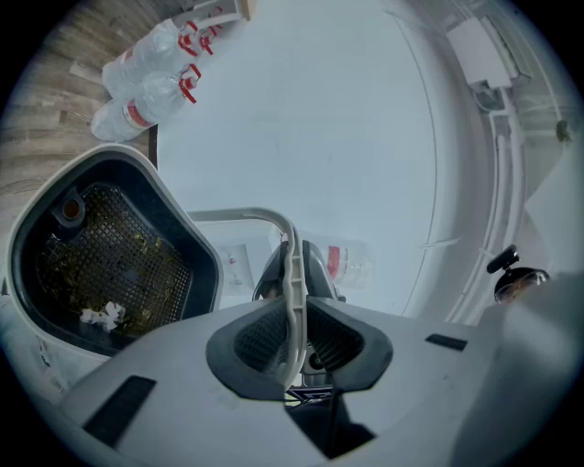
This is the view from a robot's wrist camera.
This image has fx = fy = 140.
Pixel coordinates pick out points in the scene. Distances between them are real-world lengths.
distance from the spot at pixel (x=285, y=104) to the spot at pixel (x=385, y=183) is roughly 632 millimetres
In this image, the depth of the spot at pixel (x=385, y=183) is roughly 605 millimetres.
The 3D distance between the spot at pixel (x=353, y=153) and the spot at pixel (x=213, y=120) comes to 683 millimetres.
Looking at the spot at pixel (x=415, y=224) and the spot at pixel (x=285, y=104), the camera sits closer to the spot at pixel (x=285, y=104).
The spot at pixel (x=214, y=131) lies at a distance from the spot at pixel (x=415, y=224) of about 1147 millimetres.
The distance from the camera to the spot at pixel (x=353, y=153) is 579 millimetres.
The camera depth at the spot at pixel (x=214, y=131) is 496 millimetres.
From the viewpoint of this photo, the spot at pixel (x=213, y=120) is 485 millimetres away.
